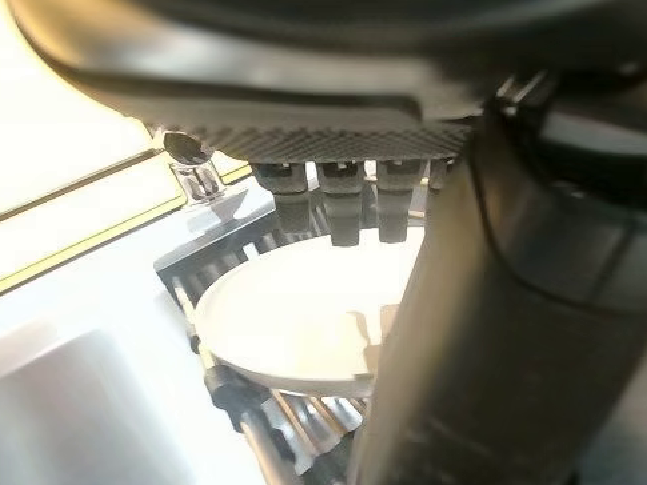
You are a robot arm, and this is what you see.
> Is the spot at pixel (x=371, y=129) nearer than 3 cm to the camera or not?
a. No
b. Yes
a.
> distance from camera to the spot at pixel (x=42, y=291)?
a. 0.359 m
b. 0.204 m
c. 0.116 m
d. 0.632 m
a.
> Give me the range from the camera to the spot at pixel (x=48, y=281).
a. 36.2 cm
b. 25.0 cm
a.
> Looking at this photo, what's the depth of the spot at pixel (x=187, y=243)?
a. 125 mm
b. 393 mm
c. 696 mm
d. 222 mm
b.
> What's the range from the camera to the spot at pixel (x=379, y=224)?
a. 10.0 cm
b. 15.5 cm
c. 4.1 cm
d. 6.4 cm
b.
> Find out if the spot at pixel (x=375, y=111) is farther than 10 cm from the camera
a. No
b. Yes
a.
